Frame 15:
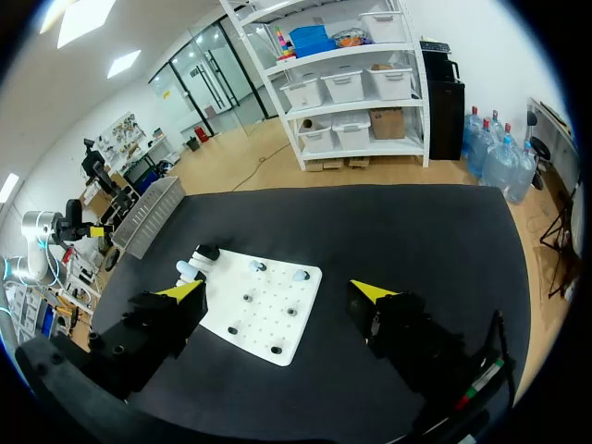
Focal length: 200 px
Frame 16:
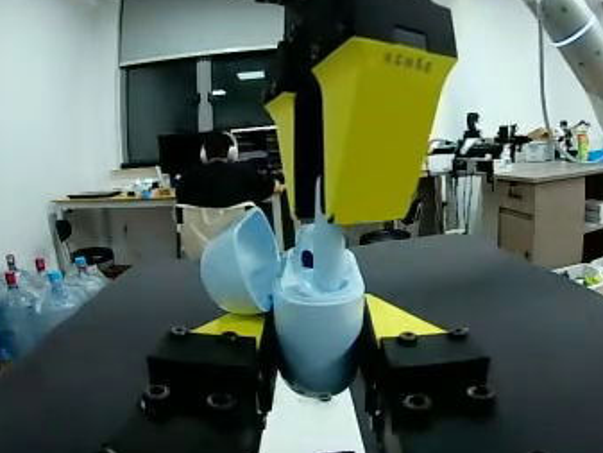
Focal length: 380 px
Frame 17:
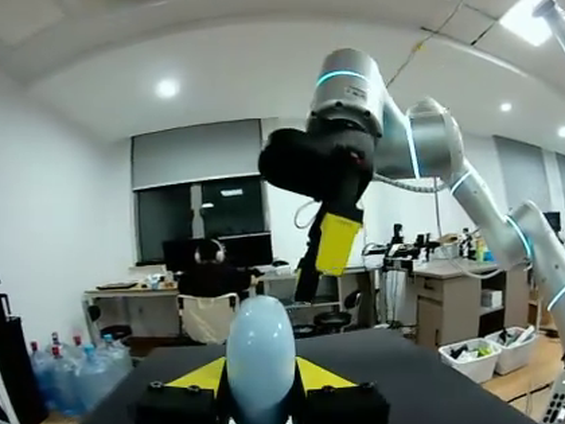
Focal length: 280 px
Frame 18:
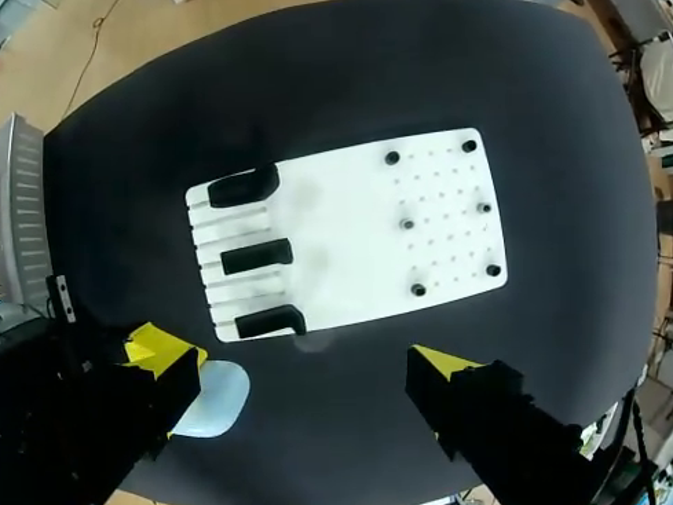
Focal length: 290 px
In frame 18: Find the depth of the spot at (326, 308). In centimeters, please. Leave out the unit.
26.4
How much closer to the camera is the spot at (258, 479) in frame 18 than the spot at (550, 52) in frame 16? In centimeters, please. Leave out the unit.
230.3
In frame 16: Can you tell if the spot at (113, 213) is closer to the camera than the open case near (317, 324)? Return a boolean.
False
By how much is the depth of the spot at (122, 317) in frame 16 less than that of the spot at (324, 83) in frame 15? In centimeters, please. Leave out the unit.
82.6
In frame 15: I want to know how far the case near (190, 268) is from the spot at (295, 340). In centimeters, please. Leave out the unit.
23.0
